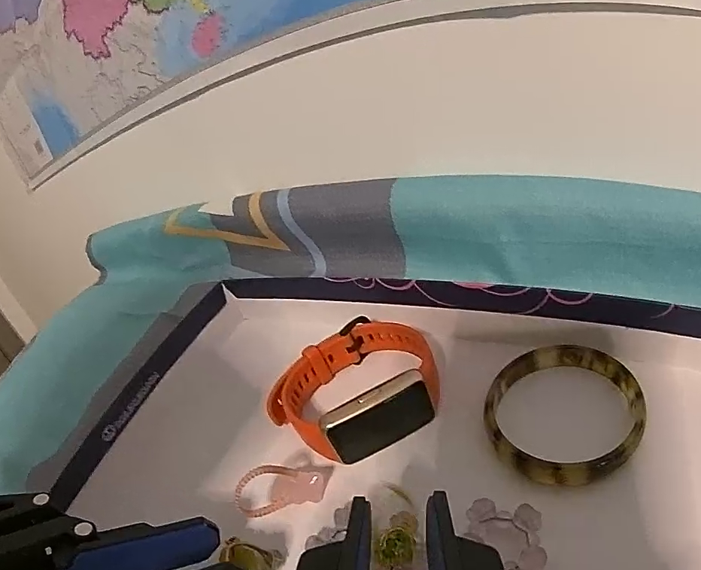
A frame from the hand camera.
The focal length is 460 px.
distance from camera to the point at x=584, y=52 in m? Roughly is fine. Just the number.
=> 0.18
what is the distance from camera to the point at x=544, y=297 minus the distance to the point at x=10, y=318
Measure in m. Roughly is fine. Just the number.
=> -0.97
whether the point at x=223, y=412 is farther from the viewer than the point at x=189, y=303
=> nope
